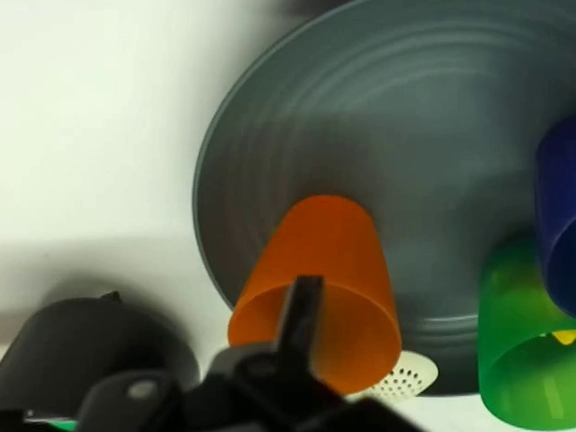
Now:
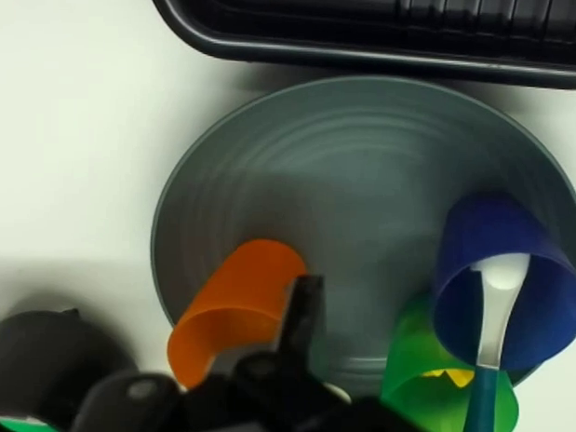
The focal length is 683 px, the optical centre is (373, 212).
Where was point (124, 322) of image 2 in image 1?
[173, 303]
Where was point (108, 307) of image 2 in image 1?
[153, 287]
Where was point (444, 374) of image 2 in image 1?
[549, 334]
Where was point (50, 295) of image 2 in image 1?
[86, 279]
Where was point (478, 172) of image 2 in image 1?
[575, 90]
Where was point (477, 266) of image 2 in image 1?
out of view
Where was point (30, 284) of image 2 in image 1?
[61, 269]
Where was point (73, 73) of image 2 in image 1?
[76, 16]
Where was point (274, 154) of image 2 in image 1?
[326, 92]
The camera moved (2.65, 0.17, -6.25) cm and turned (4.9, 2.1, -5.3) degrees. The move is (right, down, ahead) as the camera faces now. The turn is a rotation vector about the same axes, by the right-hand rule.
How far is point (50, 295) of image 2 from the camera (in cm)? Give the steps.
Match in image 1: (86, 279)
Lens distortion: small
Without the rotation = (86, 279) rotated by (-4.9, -2.1, 5.3) degrees = (45, 311)
Disparity in y = 311 - 295 = 16 px
Pixels from centre = 311 - 212 = 99 px
Depth = (focal length * move down - pixels from centre * move ahead) / disparity = (683 * 0.17 - 99 * (-6.25)) / 16 = (116.11 - (-618.75)) / 16 = 734.86 / 16 = 45.9 cm
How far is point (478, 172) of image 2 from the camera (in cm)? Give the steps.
Match in image 1: (575, 90)
Lens distortion: small
Without the rotation = (575, 90) rotated by (-4.9, -2.1, 5.3) degrees = (554, 168)
Disparity in x = 554 - 478 = 76 px
Pixels from centre = 554 - 373 = 181 px
Depth = (focal length * move right - pixels from centre * move ahead) / disparity = (683 * 2.65 - 181 * (-6.25)) / 76 = (1809.95 - (-1131.25)) / 76 = 2941.2 / 76 = 38.7 cm
